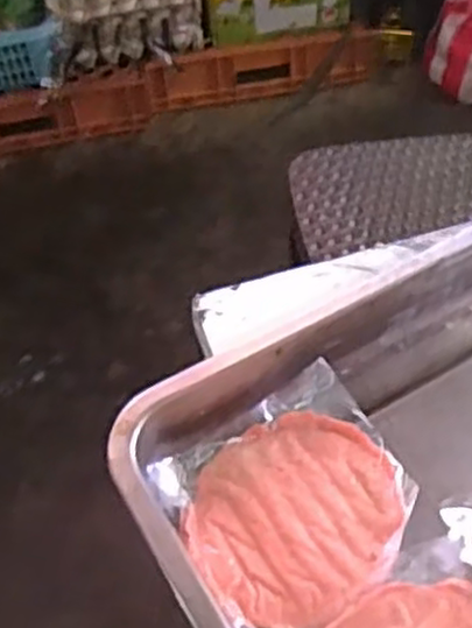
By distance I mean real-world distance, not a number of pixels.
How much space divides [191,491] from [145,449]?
0.035m

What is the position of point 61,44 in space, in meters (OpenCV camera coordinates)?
(-0.332, -0.514, 1.613)

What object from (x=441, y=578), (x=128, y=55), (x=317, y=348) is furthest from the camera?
(x=128, y=55)

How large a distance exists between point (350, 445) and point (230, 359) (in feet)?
0.268

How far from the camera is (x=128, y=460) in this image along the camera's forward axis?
1.453 ft

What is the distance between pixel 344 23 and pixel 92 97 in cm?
53.4

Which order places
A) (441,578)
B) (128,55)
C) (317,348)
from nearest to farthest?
(441,578), (317,348), (128,55)

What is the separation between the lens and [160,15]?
1.602m

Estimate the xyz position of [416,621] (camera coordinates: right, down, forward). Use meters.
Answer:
(0.087, 0.147, 0.405)

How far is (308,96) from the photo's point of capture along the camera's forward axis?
1724 millimetres

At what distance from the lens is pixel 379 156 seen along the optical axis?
40.65 inches

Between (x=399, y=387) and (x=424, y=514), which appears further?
(x=399, y=387)

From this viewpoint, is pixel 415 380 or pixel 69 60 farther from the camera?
pixel 69 60

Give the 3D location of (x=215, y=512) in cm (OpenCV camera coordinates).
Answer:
(-1.0, 10.3, 44.9)

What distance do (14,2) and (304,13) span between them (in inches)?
22.13

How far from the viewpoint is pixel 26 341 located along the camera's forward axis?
167.1 cm

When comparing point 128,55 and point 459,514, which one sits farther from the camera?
point 128,55

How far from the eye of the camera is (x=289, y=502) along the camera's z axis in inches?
17.62

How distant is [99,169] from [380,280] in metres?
1.266

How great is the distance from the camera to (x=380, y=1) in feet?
6.210

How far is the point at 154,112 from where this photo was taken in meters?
1.666

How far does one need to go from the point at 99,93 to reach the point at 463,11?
745 mm

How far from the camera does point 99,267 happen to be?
1.715m
